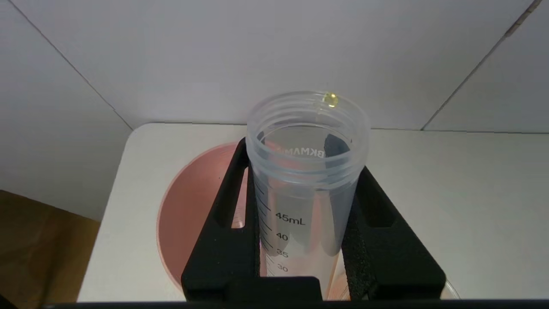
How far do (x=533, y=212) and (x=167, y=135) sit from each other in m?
0.448

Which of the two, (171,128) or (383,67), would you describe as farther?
(171,128)

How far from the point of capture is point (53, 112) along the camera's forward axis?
0.355 m

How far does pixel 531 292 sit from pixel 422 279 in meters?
0.332

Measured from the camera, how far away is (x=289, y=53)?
0.255 m

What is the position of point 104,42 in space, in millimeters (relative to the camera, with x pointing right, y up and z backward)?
(-154, 101, -252)

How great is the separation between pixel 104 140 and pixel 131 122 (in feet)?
0.271

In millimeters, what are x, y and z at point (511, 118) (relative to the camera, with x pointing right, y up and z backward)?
(284, 40, -324)

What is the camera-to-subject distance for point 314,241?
91mm

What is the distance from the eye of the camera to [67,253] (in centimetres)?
103.7

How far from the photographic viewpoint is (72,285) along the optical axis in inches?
38.98

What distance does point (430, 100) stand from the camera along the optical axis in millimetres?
304

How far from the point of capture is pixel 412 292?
62 millimetres

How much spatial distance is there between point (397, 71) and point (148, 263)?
33.5 centimetres

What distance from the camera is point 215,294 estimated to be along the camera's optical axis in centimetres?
6.3

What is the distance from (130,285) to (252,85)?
25.7cm

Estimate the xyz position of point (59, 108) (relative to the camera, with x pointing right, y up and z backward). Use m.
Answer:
(-0.269, 0.056, -0.347)

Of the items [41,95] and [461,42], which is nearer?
[461,42]

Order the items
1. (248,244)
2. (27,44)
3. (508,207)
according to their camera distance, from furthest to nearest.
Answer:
1. (508,207)
2. (27,44)
3. (248,244)

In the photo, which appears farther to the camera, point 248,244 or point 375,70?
point 375,70

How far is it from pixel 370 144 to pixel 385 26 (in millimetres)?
163

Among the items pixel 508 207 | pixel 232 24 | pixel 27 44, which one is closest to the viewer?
pixel 232 24

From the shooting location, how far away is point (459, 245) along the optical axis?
0.299 meters
